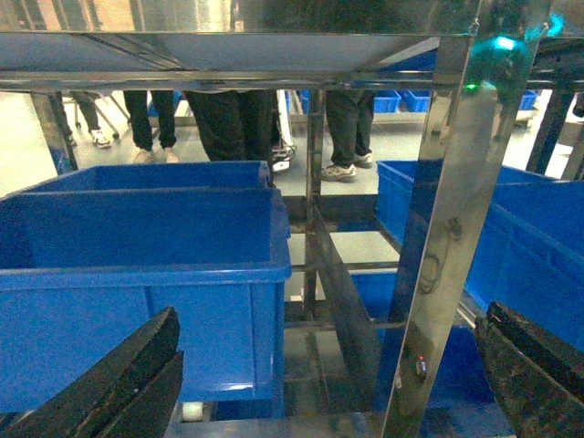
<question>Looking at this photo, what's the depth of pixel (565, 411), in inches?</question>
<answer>2.8 in.</answer>
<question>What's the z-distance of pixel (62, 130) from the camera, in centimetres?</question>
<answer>91.6 cm.</answer>
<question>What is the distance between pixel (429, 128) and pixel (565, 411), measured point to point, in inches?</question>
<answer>7.7 in.</answer>
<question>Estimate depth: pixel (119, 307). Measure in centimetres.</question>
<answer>34.8 cm.</answer>
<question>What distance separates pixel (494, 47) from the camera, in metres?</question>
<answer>0.186 m.</answer>
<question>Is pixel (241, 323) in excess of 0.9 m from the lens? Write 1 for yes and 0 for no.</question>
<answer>0</answer>
